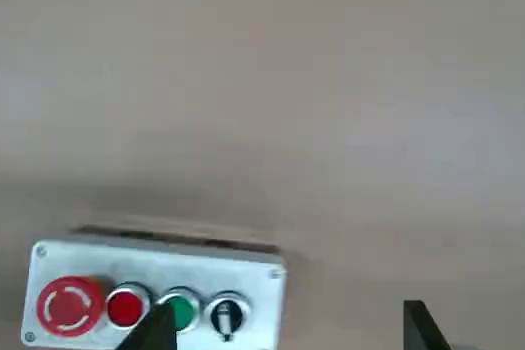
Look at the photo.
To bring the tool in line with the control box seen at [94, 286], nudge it left.
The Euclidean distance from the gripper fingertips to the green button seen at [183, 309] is 0.13 m.
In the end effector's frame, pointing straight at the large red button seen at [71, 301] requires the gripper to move down.
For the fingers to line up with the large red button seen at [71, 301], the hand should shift 0.14 m to the left.
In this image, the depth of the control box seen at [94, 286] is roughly 0.25 m.
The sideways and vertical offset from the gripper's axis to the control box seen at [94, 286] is 0.13 m to the left and 0.03 m down.
